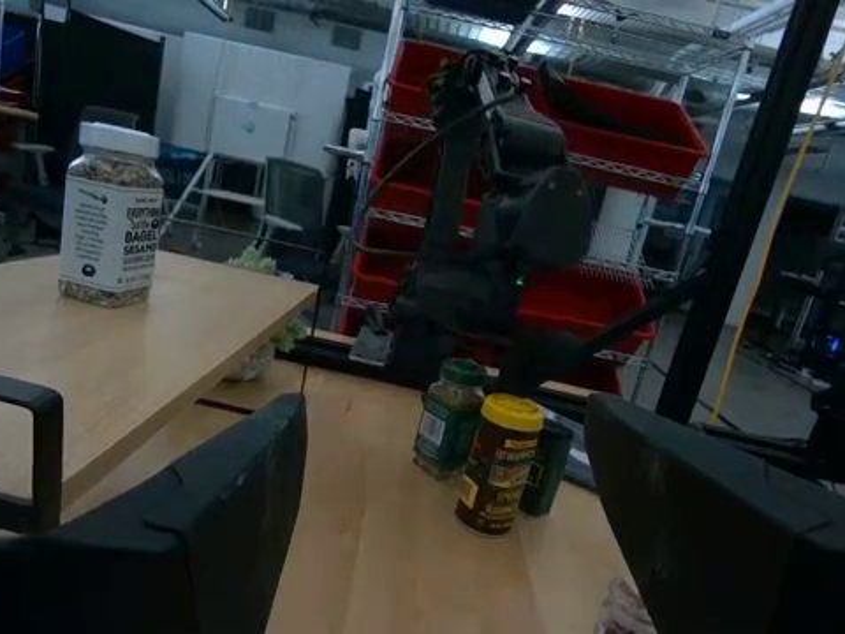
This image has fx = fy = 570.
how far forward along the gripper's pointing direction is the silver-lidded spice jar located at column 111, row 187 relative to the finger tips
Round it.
9 inches or so.
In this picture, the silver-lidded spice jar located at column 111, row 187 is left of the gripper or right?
Confirmed: left.
